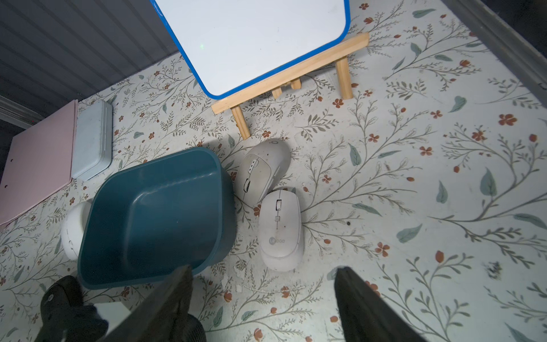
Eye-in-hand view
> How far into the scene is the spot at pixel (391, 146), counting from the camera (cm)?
Close to 26.6 centimetres.
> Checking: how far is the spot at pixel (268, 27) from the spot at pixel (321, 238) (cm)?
26.0 centimetres or so.
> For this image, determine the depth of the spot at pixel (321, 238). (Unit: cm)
25.5 centimetres from the camera.
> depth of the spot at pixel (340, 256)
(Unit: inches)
9.5 inches or so.
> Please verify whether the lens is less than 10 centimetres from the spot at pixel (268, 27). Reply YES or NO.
NO
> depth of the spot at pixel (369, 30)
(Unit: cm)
About 34.8 centimetres from the camera.
